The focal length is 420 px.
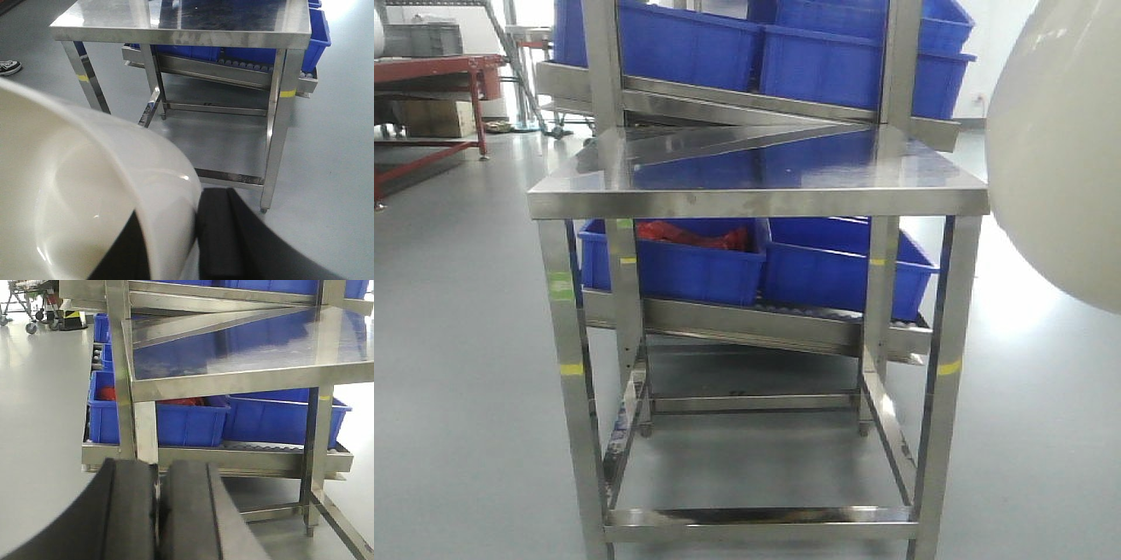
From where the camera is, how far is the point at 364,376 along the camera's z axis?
2.380 feet

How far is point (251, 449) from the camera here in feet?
4.70

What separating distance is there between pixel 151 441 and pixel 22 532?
2.984 ft

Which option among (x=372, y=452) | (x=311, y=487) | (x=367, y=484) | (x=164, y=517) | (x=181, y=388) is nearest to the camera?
(x=164, y=517)

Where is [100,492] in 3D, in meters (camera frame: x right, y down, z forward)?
(-0.019, 0.016, 0.094)

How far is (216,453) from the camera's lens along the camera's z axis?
4.555 ft

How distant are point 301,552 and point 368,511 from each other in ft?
1.29

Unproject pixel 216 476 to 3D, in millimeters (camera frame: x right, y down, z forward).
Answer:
(7, 14, 106)

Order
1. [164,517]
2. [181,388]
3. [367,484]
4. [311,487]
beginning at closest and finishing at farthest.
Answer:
[164,517]
[181,388]
[311,487]
[367,484]

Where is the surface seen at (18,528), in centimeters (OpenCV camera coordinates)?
(-56.9, 36.9, 140.7)

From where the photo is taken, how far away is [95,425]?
1269mm

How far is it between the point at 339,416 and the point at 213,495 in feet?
4.95

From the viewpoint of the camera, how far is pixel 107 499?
9.1cm

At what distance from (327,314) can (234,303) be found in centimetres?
23.9

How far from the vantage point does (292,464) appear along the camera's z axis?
1.45 meters

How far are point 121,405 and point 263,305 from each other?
0.48 m

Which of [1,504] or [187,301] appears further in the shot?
[1,504]

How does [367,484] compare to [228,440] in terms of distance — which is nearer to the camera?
[228,440]

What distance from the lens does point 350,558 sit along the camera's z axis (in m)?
1.35

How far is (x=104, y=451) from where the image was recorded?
4.276 feet

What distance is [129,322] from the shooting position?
3.476ft

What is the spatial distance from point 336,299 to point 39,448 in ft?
4.55

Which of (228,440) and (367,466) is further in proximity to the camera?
(367,466)
